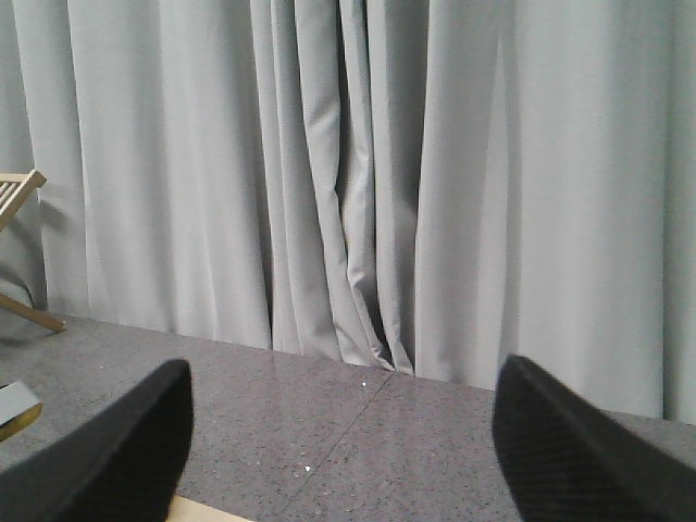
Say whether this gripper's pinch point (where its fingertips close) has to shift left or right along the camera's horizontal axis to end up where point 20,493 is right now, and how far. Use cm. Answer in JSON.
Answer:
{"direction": "left", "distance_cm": 4.2}

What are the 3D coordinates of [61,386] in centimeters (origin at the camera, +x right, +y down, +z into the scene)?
(-38.9, 18.3, 71.8)

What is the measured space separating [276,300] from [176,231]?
223 mm

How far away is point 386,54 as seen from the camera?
24.56 inches

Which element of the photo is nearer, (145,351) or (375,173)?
(375,173)

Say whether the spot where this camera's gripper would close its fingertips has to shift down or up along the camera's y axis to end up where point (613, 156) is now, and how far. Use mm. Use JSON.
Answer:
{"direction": "up", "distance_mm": 131}

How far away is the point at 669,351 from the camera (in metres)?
0.603

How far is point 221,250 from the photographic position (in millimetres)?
808

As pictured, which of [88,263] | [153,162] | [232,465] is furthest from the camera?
[88,263]

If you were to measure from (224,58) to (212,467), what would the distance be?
526 mm

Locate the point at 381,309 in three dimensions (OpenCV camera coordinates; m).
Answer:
(0.038, 0.080, 0.707)

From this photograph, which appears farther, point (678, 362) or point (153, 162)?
point (153, 162)

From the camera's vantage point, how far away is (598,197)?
58.2 centimetres

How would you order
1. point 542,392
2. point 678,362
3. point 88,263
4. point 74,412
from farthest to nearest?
point 88,263 > point 74,412 > point 678,362 > point 542,392

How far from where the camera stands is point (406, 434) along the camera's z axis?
0.586 meters

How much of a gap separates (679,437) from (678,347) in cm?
9.6

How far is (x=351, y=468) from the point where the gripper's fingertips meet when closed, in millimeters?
454

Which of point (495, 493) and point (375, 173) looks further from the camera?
point (375, 173)

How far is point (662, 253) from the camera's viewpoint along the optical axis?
1.933ft

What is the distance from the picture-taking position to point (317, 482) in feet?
1.682

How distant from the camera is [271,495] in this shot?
498 mm

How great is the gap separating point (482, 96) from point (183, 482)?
60.4 centimetres

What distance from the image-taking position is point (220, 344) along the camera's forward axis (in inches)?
33.15

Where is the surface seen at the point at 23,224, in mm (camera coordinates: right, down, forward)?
(-602, -46, 983)

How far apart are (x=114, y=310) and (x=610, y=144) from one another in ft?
2.666

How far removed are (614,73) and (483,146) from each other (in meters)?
0.157

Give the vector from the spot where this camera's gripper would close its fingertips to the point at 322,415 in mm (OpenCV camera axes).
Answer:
(-36, 163, 509)
